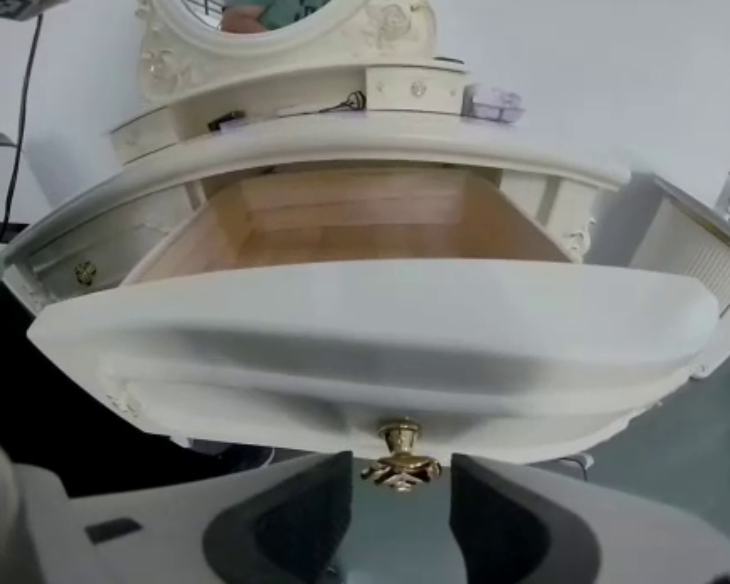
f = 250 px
[request] Could you check which is nearer to the camera, pixel (251,212) or the little gold knob @ (399,472)?
[reply] The little gold knob @ (399,472).
[request] Which is at a greater distance from the camera, pixel (315,101) or pixel (549,159)?
[reply] Pixel (315,101).
[request] Estimate the distance from the camera to pixel (194,207). In cm, please.
[reply] 27.0 centimeters.
[request] How much distance separates the camera from pixel (488,162)? In cm, please.
[reply] 20.1 centimeters.
[request] Which is nearest the camera out of pixel (485,101) and pixel (461,140)?
[reply] Pixel (461,140).
[request] How far is it from pixel (461,140) over to the little gold knob @ (399,472)? In cm, please.
[reply] 23.7 centimeters.
